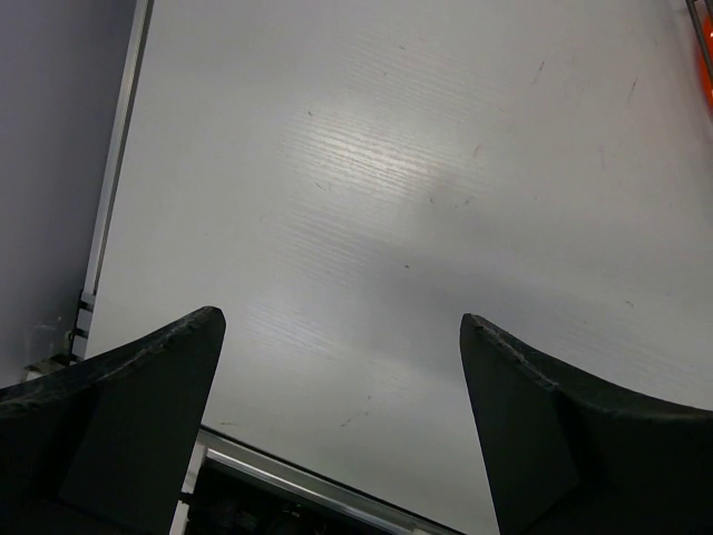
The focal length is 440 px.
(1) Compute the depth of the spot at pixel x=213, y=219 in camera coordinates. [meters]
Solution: about 0.373 meters
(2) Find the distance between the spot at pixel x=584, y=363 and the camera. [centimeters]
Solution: about 33.8 centimeters
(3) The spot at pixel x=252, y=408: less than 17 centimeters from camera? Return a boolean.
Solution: false
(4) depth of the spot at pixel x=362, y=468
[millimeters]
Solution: about 388 millimeters
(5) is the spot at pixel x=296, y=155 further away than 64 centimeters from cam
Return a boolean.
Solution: false
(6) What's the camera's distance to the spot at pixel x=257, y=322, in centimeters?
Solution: about 38.1 centimeters
